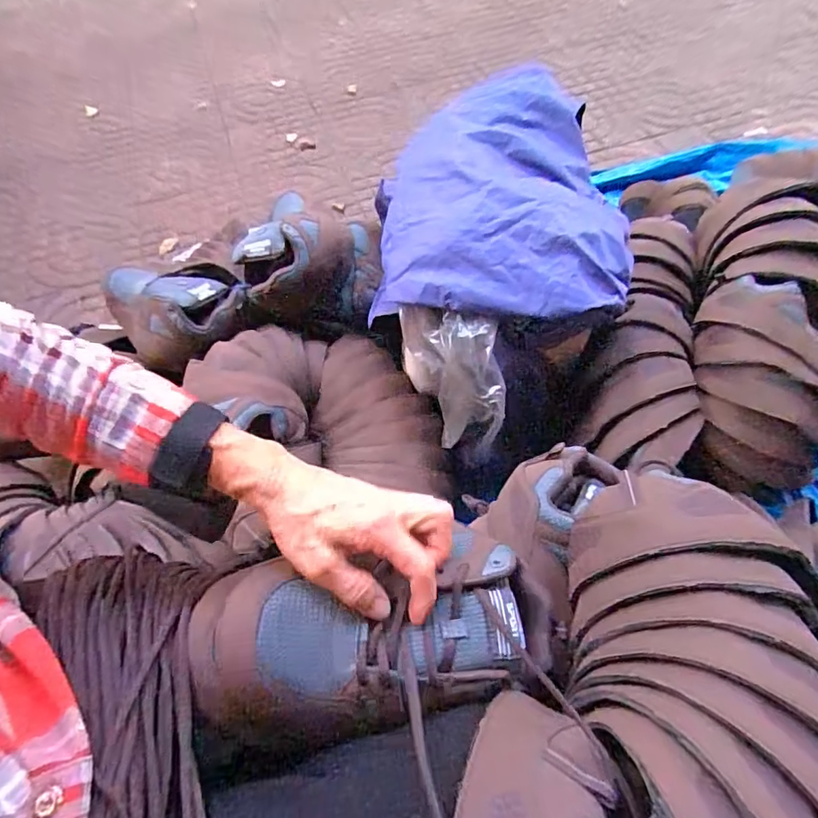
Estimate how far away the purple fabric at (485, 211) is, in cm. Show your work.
Opposite edges: (383, 221), (627, 221)
Real size ~ 29.5 cm
Size in pixels = 627 - 383 = 244 px
Focal length ~ 520 px
Depth = focal length * real size / size in pixels = 520 * 29.5 / 244 = 62.9 cm
